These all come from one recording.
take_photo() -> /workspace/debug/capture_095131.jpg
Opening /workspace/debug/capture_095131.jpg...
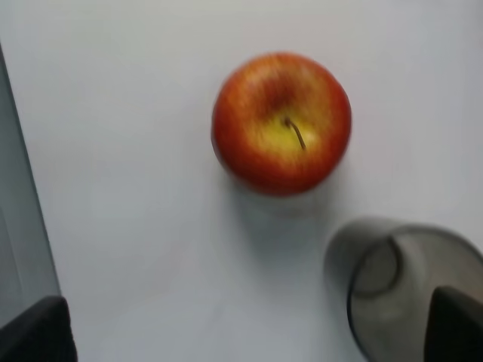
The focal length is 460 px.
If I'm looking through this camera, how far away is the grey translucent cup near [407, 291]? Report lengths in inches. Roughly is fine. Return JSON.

{"estimate_in": 12}

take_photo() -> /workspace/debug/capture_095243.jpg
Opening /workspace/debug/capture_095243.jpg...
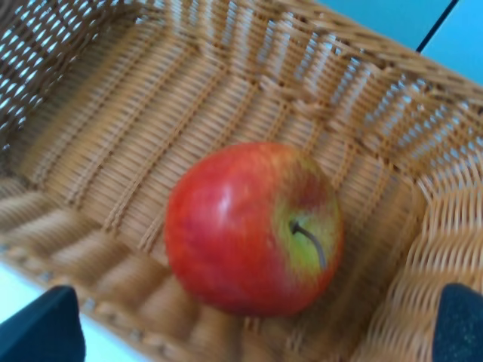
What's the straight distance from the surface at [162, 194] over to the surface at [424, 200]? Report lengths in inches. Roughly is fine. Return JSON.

{"estimate_in": 7}

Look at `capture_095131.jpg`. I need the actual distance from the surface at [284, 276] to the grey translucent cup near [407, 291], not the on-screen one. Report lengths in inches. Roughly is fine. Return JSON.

{"estimate_in": 3}

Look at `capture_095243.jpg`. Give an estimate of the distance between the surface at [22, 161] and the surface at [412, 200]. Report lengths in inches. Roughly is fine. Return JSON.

{"estimate_in": 10}

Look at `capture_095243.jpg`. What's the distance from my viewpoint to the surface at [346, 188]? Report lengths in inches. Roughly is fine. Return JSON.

{"estimate_in": 12}

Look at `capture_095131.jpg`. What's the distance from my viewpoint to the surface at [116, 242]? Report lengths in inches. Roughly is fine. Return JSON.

{"estimate_in": 12}

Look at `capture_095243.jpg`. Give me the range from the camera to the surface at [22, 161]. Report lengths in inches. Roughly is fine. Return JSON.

{"estimate_in": 12}

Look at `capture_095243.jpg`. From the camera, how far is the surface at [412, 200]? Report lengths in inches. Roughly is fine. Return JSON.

{"estimate_in": 12}

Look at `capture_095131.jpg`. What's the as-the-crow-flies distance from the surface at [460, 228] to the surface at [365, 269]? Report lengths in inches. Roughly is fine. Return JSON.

{"estimate_in": 3}

